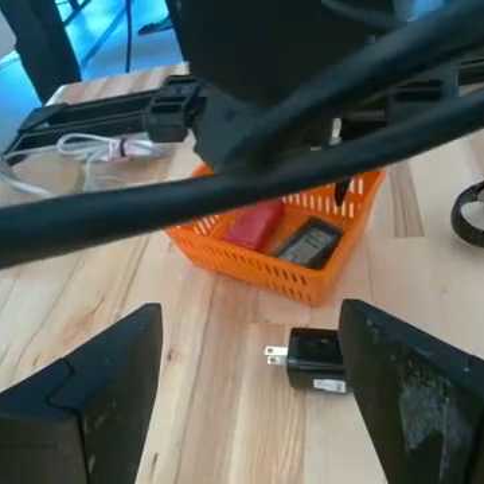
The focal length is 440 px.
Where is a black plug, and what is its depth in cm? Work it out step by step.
Pixel: (313, 362)
Opposite edges: (307, 328), (307, 387)
Size in pixels = 387 - 328 = 59 px
Actual size: about 3.6 cm
Depth = focal length * actual size / size in pixels = 440 * 3.6 / 59 = 26.8 cm
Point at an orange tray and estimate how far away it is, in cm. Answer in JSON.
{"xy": [269, 262], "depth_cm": 29.5}
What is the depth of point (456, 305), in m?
0.294
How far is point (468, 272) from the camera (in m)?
0.309
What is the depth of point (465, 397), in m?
0.062
